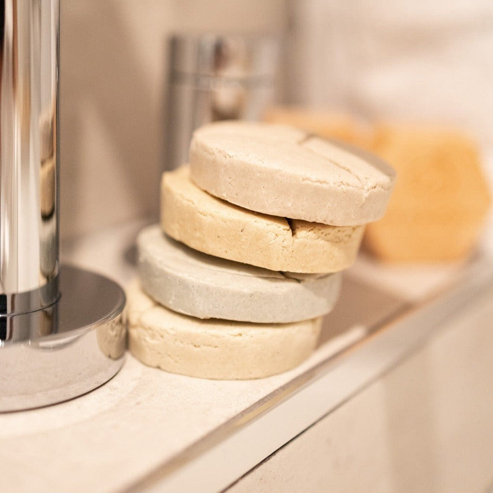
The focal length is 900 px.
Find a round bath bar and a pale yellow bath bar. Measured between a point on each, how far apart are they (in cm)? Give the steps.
Round bath bar: at (290, 173), depth: about 29.3 cm
Pale yellow bath bar: at (252, 231), depth: about 30.1 cm
Offset in the image plane: about 2.2 cm
Depth offset = 30.1 - 29.3 = 0.8 cm
Distance = sqrt(offset in the image plane^2 + depth offset^2) = sqrt(2.2^2 + 0.8^2) = 2.3 cm
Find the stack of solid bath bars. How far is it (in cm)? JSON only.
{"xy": [251, 250], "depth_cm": 30.3}
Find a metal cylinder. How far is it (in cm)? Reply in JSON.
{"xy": [216, 84], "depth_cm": 39.9}
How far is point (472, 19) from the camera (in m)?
0.455
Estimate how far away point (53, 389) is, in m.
0.286
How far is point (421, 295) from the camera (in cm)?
40.2
